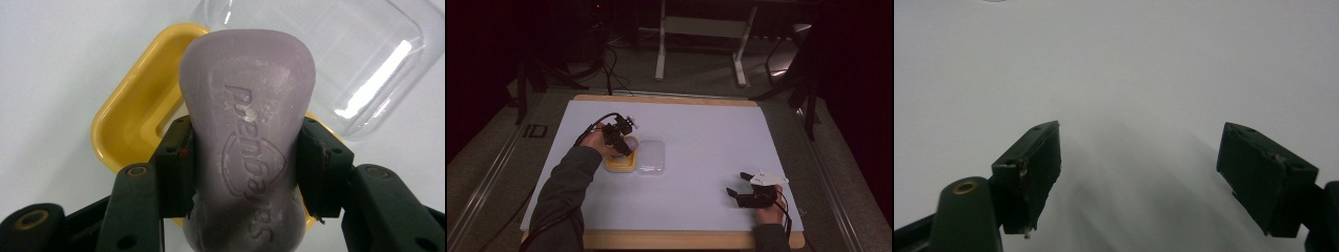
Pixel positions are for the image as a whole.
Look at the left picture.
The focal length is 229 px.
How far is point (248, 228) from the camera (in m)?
0.07
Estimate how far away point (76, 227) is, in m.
0.06
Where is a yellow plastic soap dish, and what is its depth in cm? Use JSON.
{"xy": [133, 118], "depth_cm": 14.2}
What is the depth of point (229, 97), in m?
0.07
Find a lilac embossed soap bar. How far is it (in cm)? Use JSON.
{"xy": [247, 130], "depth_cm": 7.0}
